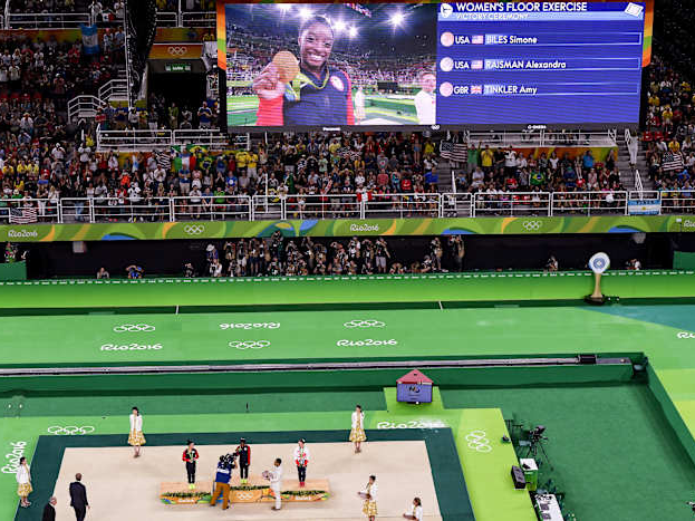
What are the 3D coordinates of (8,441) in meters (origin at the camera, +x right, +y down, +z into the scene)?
(-8.00, 4.27, 26.88)

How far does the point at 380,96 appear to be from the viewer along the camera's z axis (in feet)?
113

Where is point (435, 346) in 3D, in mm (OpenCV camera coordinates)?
(2424, 2362, 31271)

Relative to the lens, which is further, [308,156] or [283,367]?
[308,156]

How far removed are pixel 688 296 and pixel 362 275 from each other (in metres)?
10.2

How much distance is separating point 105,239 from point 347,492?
550 inches

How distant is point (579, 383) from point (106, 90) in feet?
62.8

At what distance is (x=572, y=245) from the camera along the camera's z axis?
3728 cm

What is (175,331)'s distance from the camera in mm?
32303

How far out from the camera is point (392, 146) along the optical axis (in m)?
37.4

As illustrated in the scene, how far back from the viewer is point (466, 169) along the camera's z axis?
37358 millimetres

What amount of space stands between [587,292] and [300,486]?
1385cm

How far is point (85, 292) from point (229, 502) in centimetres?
1230

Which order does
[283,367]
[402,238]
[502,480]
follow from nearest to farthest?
[502,480] → [283,367] → [402,238]

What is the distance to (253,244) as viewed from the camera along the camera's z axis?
118ft

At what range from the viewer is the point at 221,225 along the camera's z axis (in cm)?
3521

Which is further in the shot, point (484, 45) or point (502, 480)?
point (484, 45)

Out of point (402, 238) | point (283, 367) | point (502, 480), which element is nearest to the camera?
point (502, 480)

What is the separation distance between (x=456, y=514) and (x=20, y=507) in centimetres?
927

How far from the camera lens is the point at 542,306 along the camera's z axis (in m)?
34.9

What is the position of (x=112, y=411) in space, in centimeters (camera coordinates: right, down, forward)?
(-606, 387, 2929)

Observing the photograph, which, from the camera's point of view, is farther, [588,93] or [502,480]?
[588,93]

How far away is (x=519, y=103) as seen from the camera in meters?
34.7
